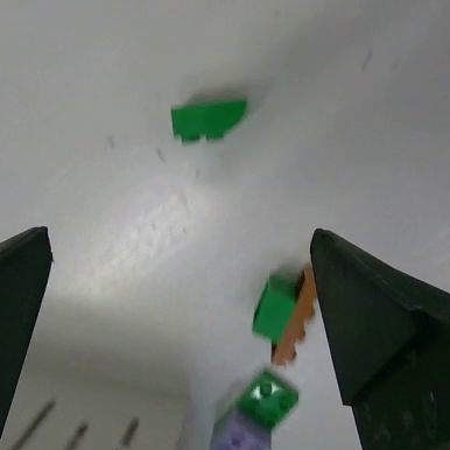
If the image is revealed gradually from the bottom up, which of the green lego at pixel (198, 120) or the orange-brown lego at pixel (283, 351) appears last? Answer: the green lego
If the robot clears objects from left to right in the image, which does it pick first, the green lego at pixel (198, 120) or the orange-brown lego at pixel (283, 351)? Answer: the green lego
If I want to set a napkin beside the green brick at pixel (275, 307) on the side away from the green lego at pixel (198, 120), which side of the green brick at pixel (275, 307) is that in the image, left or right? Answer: right
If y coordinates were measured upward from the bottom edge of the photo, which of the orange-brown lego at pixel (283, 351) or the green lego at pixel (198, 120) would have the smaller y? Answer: the orange-brown lego
